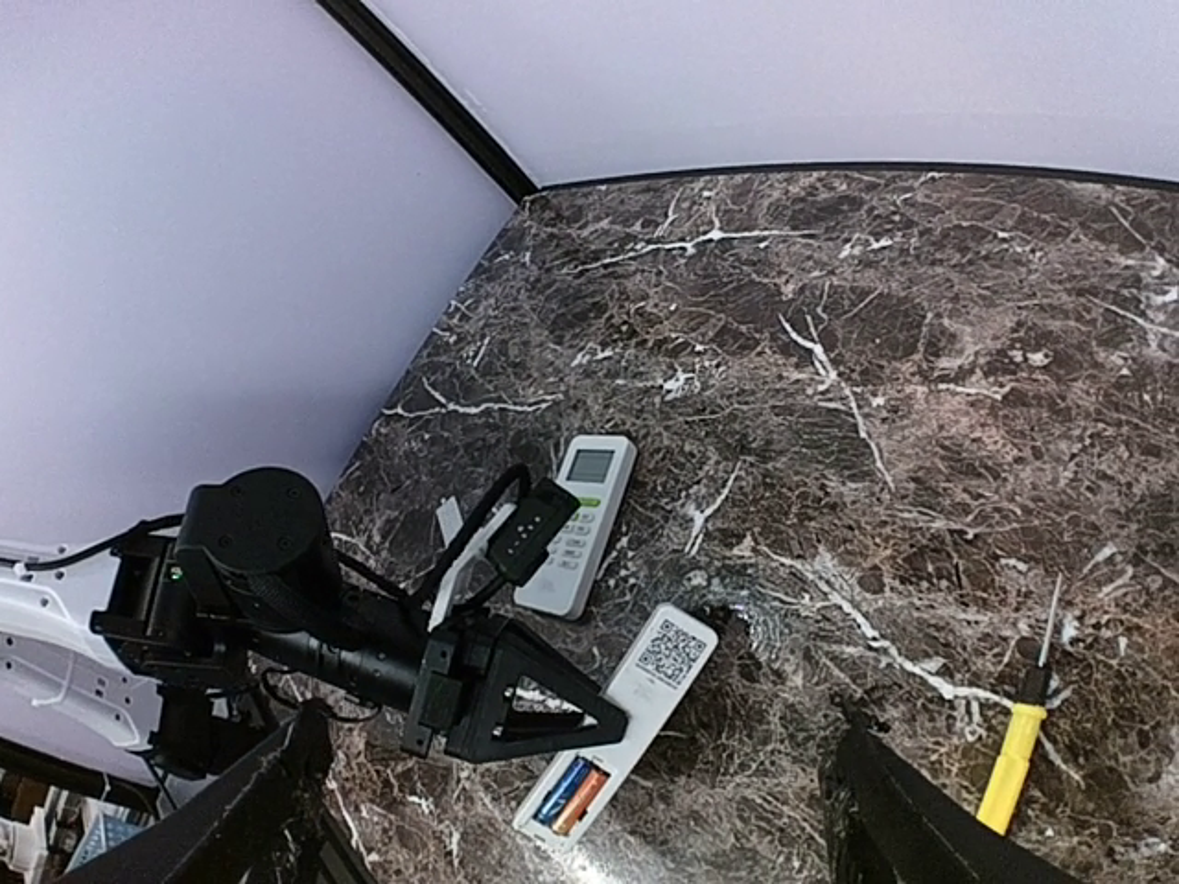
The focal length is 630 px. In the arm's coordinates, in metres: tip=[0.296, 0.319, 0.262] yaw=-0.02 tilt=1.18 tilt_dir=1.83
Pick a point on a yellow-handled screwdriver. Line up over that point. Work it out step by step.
Yellow-handled screwdriver: pixel (1008, 774)
Where the gripper would land: (857, 797)
Gap right in the picture ≈ 0.076 m
Gap up in the picture ≈ -0.007 m (measured in the arm's xy plane; from this camera angle, the point appears above the landing spot)
Picture right, in the arm's axes = (cos(yaw), sin(yaw)) = (cos(-0.02), sin(-0.02)) = (1.000, -0.020)
Picture up, in the arm's axes = (-sin(yaw), cos(yaw)) = (0.020, 1.000)
Move = gap right × picture right + gap up × picture up = 0.076 × (1.000, -0.020) + (-0.007) × (0.020, 1.000) = (0.076, -0.009) m
New position = tip + move = (0.296, 0.319) + (0.076, -0.009) = (0.372, 0.310) m
Length of the move = √(0.076² + (-0.009)²) = 0.077 m
Lined up before the move (within 0.02 m)? 0.077 ≥ 0.02, so no
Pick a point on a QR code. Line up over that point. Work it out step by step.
QR code: pixel (669, 654)
Where the gripper would land: (857, 797)
Gap right in the picture ≈ -0.072 m
Gap up in the picture ≈ 0.082 m
Picture right, in the arm's axes = (cos(yaw), sin(yaw)) = (cos(-0.02), sin(-0.02)) = (1.000, -0.020)
Picture up, in the arm's axes = (-sin(yaw), cos(yaw)) = (0.020, 1.000)
Move = gap right × picture right + gap up × picture up = -0.072 × (1.000, -0.020) + 0.082 × (0.020, 1.000) = (-0.070, 0.083) m
New position = tip + move = (0.296, 0.319) + (-0.070, 0.083) = (0.226, 0.402) m
Length of the move = √((-0.070)² + 0.083²) = 0.109 m
Lined up before the move (within 0.02 m)? 0.109 ≥ 0.02, so no
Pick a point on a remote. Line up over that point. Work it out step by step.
Remote: pixel (599, 461)
Where the gripper would land: (857, 797)
Gap right in the picture ≈ -0.137 m
Gap up in the picture ≈ 0.252 m
Picture right, in the arm's axes = (cos(yaw), sin(yaw)) = (cos(-0.02), sin(-0.02)) = (1.000, -0.020)
Picture up, in the arm's axes = (-sin(yaw), cos(yaw)) = (0.020, 1.000)
Move = gap right × picture right + gap up × picture up = -0.137 × (1.000, -0.020) + 0.252 × (0.020, 1.000) = (-0.132, 0.255) m
New position = tip + move = (0.296, 0.319) + (-0.132, 0.255) = (0.164, 0.574) m
Length of the move = √((-0.132)² + 0.255²) = 0.287 m
Lined up before the move (within 0.02 m)? 0.287 ≥ 0.02, so no
